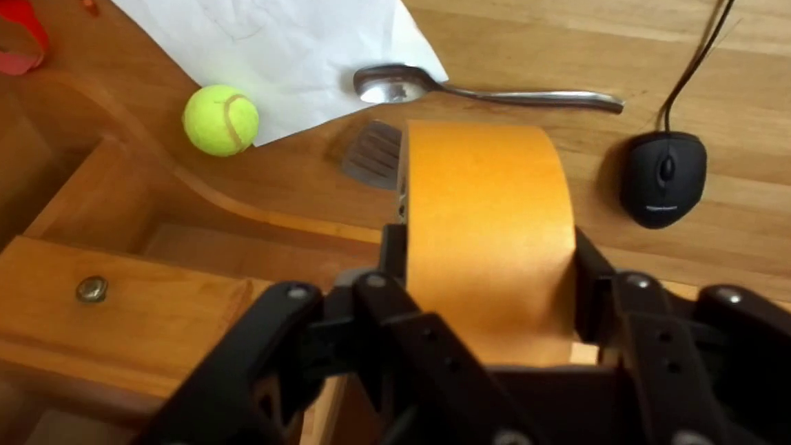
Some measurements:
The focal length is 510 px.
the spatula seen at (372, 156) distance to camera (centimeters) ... 45.3
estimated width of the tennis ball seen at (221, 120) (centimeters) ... 6.2
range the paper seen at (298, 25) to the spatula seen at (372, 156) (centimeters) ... 12.9
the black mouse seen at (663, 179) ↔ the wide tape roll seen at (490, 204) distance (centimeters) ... 30.9
